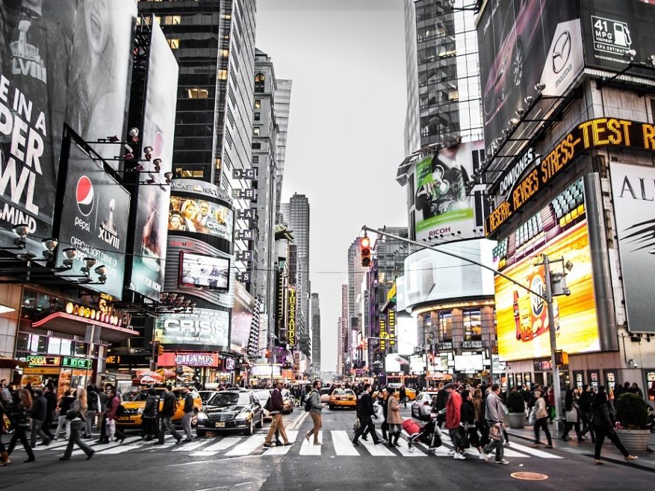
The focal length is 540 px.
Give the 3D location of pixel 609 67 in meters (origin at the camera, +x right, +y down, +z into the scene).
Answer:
(15.68, -9.89, 29.39)

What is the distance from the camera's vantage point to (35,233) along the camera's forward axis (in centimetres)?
2324

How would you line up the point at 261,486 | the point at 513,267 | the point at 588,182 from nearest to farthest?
the point at 261,486 → the point at 588,182 → the point at 513,267

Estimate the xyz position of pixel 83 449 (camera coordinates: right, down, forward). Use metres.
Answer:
(-6.12, 5.12, 13.65)

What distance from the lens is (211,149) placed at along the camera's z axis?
79083 mm

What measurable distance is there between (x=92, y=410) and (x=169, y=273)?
144 feet

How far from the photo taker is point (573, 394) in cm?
1894

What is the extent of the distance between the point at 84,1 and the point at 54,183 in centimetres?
1102

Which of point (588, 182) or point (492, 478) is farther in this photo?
point (588, 182)

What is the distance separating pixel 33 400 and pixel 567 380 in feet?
93.2

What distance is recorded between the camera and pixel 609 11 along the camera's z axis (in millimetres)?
30760

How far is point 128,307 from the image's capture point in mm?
37061

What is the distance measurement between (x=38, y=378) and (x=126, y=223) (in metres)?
10.4

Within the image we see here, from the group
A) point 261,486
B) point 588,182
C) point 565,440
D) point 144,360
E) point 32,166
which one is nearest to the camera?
point 261,486

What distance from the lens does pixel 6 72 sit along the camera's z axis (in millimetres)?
21259

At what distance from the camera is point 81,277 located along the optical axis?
25.3 m

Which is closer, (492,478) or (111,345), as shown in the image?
(492,478)

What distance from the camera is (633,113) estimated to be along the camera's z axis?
29.0m

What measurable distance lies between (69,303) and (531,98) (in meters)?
29.8

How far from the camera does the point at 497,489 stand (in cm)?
961

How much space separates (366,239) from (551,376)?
24174 mm

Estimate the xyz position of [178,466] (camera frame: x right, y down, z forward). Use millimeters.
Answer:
(-3450, 5106, 12526)
